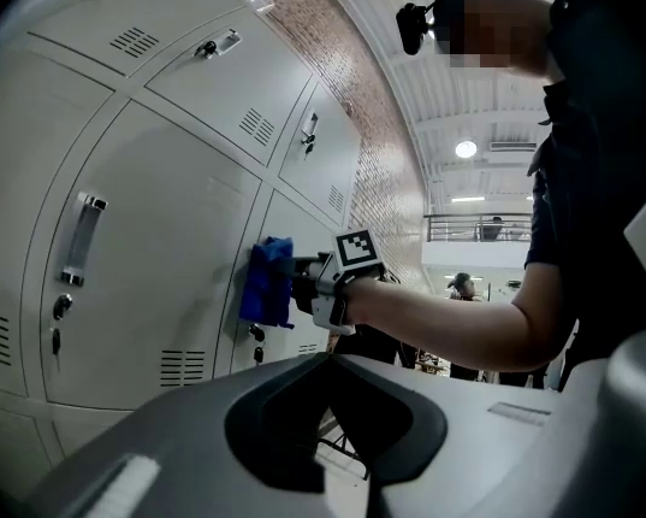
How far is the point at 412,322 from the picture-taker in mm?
227

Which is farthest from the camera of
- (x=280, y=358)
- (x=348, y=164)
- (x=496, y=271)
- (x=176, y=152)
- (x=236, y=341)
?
(x=496, y=271)

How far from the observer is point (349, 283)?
0.261 metres

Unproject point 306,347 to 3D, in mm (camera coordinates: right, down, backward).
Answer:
(-43, 223, -427)

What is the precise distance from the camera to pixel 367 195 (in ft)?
5.688

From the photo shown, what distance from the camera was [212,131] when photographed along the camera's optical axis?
0.242 m

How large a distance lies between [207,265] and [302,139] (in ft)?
1.215

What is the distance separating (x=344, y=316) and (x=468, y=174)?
18.196 ft

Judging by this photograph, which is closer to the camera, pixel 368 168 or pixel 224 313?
pixel 224 313

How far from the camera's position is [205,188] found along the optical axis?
244mm

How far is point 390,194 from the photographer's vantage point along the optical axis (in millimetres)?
2299

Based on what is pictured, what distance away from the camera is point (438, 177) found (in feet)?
13.795

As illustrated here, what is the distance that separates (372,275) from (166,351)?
327mm

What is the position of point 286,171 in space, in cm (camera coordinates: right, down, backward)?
(-7.9, -19.2, -37.5)

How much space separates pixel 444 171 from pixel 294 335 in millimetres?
5438

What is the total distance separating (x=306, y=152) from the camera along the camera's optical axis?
39.2 cm

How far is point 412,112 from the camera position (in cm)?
314.9

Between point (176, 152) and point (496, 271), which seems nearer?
point (176, 152)

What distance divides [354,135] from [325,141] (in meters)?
0.225

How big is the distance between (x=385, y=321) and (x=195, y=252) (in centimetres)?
29.5

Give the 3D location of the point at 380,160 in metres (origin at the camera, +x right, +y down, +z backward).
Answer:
(0.704, -1.220, -2.045)

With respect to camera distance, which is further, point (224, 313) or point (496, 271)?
point (496, 271)

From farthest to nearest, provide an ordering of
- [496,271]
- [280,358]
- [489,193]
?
[489,193], [496,271], [280,358]
